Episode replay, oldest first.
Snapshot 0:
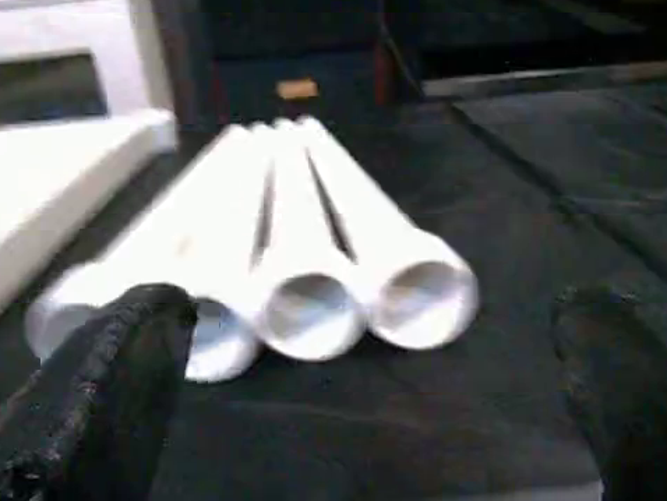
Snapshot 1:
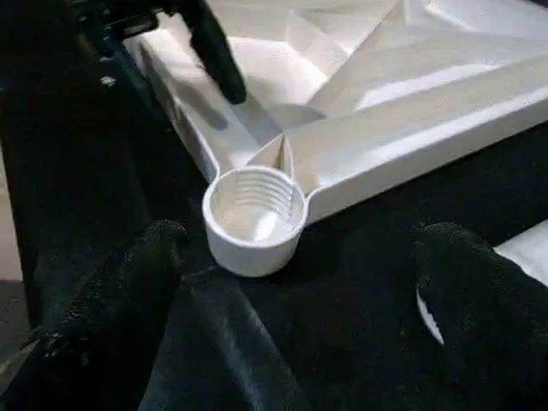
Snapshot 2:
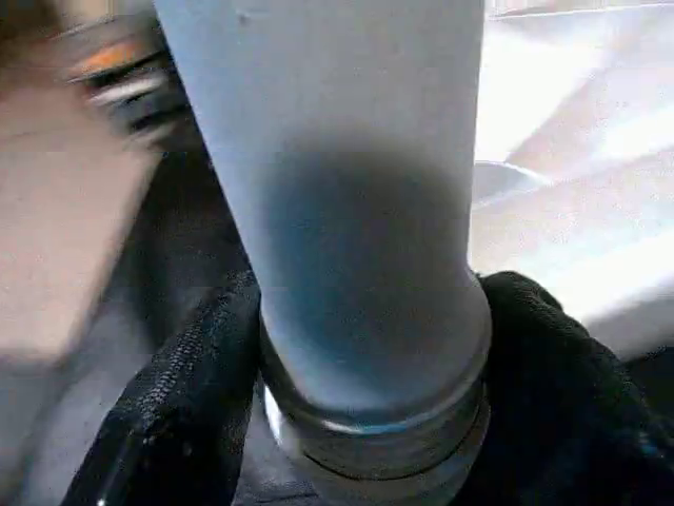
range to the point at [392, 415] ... 0.075 meters
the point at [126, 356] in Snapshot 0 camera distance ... 0.071 meters
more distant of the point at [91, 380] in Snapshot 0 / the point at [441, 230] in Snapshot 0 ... the point at [441, 230] in Snapshot 0
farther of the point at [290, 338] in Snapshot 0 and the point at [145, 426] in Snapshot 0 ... the point at [290, 338] in Snapshot 0
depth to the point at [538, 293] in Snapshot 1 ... 0.060 meters
